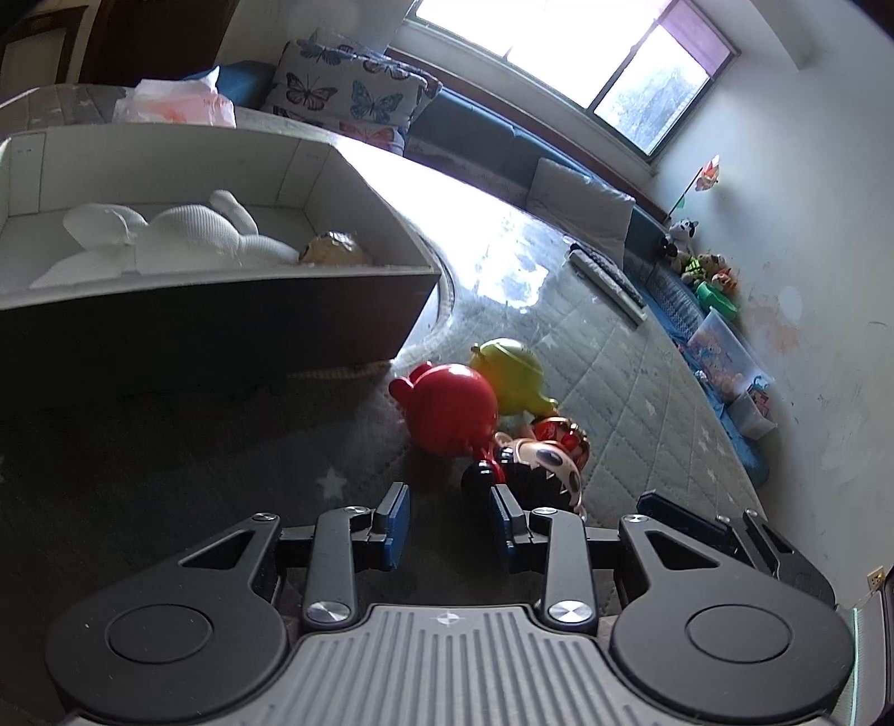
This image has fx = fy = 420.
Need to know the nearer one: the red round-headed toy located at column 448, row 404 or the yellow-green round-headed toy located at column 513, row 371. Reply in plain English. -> Of the red round-headed toy located at column 448, row 404 and the yellow-green round-headed toy located at column 513, row 371, the camera is closer to the red round-headed toy.
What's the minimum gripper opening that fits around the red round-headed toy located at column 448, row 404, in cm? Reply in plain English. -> To grasp the red round-headed toy located at column 448, row 404, the gripper must open about 4.8 centimeters.
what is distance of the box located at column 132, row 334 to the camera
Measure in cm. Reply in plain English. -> Seen from the camera, the box located at column 132, row 334 lies at a depth of 12.5 centimeters.
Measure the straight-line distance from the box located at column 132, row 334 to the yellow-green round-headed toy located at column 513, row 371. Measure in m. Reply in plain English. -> Going straight from the box located at column 132, row 334 to the yellow-green round-headed toy located at column 513, row 371 covers 0.197 meters.
